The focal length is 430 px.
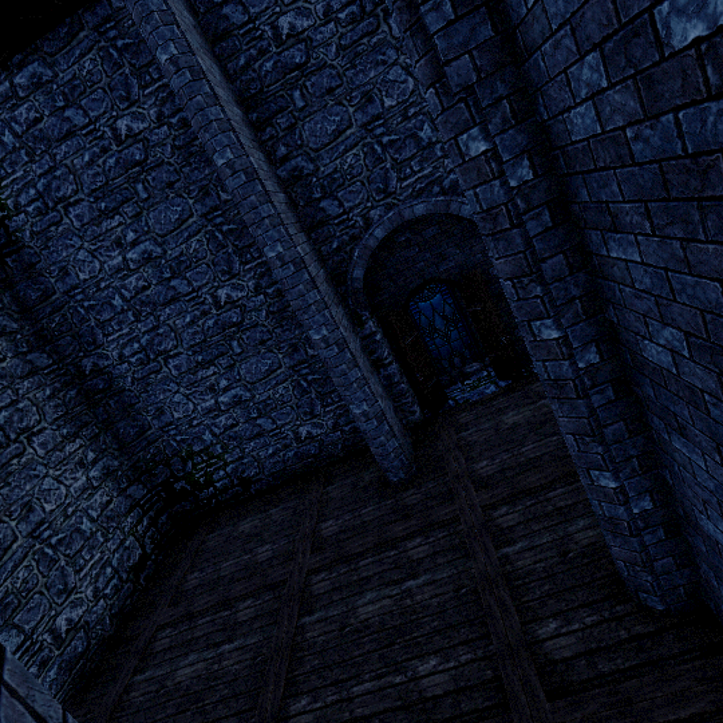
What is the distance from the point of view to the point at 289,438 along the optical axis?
32.2ft

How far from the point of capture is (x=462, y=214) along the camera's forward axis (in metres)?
7.93

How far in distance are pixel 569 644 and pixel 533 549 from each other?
3.99 ft

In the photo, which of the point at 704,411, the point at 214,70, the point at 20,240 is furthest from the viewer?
the point at 20,240

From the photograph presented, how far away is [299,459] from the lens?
32.8 feet

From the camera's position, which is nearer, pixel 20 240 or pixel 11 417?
pixel 11 417

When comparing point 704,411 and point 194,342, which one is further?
point 194,342

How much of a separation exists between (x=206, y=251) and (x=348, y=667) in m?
7.27

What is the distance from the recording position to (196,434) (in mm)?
9884

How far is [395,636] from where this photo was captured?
5.38m

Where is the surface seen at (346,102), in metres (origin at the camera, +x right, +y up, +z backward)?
(-0.27, 4.63, -7.42)

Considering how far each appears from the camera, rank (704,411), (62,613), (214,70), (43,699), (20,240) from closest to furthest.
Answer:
(43,699)
(704,411)
(214,70)
(62,613)
(20,240)

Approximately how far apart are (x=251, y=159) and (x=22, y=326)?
6.23 metres

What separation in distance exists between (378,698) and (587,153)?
553cm

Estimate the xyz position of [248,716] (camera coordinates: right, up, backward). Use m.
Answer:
(-1.37, -4.28, -5.36)

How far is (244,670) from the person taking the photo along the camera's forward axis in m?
6.00

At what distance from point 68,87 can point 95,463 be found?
734cm

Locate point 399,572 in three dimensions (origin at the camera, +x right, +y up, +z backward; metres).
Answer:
(0.54, -2.97, -6.23)

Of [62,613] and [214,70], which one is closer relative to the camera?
[214,70]

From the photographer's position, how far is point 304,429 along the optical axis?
31.9 feet

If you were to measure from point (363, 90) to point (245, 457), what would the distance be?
797 cm

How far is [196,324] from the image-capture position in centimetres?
898

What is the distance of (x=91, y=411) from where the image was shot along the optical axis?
941cm
